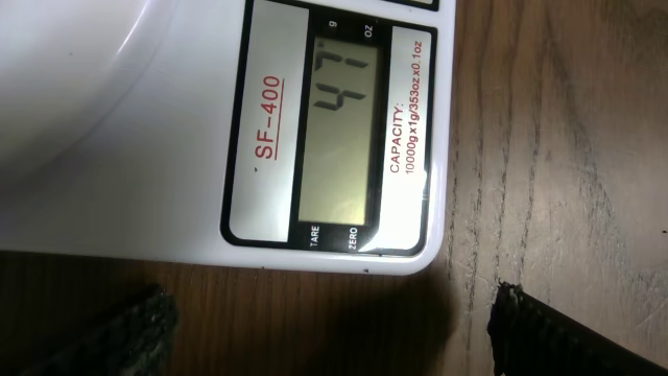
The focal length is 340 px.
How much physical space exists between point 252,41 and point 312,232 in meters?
0.055

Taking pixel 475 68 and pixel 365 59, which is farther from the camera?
pixel 475 68

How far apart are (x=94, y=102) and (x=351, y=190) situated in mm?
65

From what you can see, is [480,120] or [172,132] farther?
[480,120]

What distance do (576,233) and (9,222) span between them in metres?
0.166

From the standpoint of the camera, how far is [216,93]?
9.0cm

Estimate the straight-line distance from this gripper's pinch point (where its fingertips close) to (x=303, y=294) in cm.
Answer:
1.7

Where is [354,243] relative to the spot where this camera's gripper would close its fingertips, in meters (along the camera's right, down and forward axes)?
(0.006, -0.019, -0.002)

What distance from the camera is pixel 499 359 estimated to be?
9.8 centimetres

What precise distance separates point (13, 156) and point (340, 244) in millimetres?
77

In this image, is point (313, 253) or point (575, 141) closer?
point (313, 253)

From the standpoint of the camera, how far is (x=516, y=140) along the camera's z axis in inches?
4.67

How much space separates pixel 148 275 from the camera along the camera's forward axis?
0.105m

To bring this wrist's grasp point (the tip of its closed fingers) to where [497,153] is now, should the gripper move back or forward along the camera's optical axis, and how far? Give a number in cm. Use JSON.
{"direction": "forward", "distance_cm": 2.2}

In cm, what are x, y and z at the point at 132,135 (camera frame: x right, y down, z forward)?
(-5.2, -1.4, 8.5)

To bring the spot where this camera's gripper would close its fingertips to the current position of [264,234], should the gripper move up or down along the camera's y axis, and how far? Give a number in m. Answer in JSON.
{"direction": "up", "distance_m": 0.022}

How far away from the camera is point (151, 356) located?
3.49 inches

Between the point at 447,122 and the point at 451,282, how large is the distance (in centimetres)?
5.2

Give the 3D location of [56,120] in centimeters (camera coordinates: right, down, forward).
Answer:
(-6.2, -1.5, 7.4)

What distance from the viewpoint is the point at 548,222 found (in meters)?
0.117

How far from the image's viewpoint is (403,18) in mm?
102

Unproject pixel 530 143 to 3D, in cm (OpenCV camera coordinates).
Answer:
(6.8, -1.6, 11.9)

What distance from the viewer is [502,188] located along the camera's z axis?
0.383 feet

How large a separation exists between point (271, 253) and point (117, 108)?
5.4 cm

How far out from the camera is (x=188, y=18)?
0.296 ft
